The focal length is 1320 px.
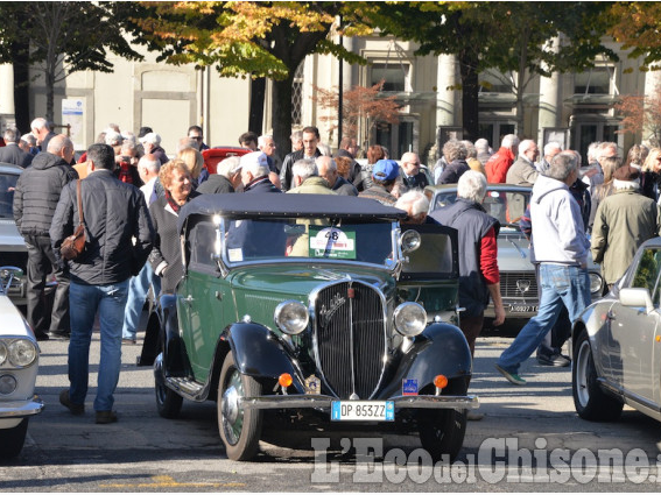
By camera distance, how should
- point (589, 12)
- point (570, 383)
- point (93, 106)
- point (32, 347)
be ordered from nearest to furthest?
point (32, 347)
point (570, 383)
point (589, 12)
point (93, 106)

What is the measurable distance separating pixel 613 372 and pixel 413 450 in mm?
1813

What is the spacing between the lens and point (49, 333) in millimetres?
13901

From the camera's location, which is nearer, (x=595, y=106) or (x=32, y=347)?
(x=32, y=347)

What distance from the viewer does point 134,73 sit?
53.5m

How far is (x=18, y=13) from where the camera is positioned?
117ft

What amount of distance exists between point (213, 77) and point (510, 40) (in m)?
25.9

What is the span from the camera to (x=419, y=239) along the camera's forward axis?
930 cm

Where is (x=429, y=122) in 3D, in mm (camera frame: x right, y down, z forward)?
(4534, -5707, 60383)

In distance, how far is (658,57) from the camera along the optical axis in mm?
32170

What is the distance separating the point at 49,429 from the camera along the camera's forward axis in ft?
30.2

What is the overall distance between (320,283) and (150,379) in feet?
12.5

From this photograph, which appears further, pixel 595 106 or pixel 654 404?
pixel 595 106

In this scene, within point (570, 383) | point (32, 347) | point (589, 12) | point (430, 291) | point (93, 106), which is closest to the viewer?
point (32, 347)

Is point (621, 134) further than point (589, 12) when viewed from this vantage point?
Yes

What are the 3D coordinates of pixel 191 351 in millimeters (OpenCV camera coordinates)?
(-999, 747, 9498)

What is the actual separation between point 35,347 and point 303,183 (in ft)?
16.9

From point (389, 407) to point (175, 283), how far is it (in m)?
3.35

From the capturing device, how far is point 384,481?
25.6 feet

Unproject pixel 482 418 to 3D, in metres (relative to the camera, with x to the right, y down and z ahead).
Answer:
(1.16, 1.31, 10.11)

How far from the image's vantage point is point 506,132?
6111 cm

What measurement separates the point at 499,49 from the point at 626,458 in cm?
2262

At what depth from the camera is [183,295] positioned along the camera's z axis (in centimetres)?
973
